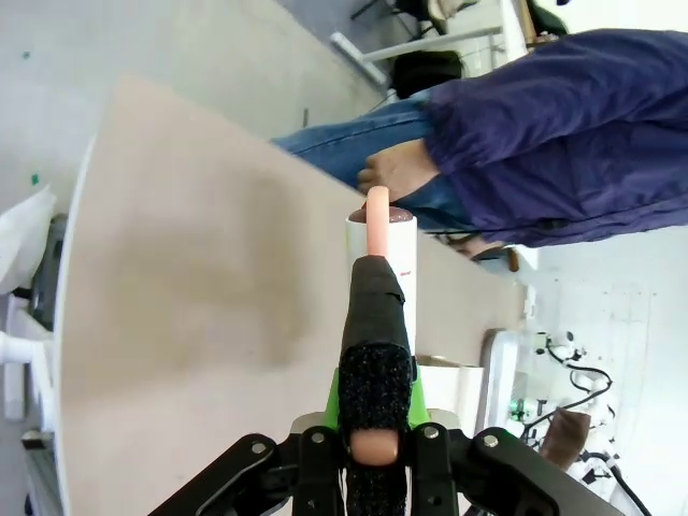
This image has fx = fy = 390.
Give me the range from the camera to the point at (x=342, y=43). 180.4 centimeters.
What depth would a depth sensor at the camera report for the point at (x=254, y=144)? 25.2 centimeters.
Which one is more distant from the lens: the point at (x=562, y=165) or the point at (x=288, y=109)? The point at (x=288, y=109).
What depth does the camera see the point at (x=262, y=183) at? 26.1 centimeters.
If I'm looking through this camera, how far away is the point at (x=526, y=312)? 226.4 centimeters.
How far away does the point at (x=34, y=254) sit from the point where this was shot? 65.8 centimeters.
